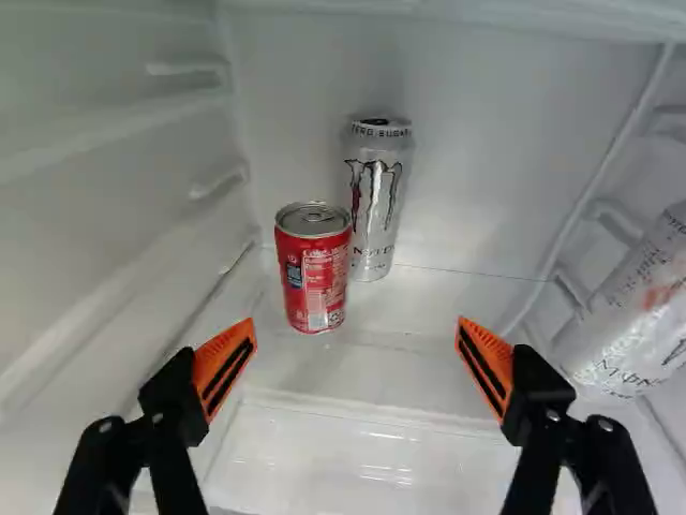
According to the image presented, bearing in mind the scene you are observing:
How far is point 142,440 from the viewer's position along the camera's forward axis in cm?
10.0

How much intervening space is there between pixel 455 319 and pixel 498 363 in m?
0.271

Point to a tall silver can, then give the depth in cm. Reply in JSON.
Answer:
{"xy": [374, 203], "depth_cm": 21.9}

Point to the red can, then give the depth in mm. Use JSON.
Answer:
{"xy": [313, 269], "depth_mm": 179}

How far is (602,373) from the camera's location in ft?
0.578

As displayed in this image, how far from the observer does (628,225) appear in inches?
8.83

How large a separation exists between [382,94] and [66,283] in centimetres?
26.0

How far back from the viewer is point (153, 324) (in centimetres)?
19.1

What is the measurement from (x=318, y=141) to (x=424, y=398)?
13.87 inches

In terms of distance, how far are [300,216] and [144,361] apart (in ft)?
0.513

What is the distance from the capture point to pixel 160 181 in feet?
0.589

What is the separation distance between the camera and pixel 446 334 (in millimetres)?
412

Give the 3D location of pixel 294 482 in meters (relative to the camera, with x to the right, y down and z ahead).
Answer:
(-0.070, 0.250, 0.296)

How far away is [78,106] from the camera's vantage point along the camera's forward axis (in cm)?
12.2

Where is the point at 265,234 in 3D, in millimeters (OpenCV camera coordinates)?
(-115, -44, 332)

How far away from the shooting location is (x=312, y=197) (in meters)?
0.296

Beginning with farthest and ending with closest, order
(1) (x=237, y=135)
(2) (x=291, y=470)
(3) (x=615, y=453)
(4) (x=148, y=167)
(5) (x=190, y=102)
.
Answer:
(2) (x=291, y=470), (1) (x=237, y=135), (5) (x=190, y=102), (4) (x=148, y=167), (3) (x=615, y=453)

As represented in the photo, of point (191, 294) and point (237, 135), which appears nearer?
point (191, 294)

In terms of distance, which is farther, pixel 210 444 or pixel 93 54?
pixel 210 444
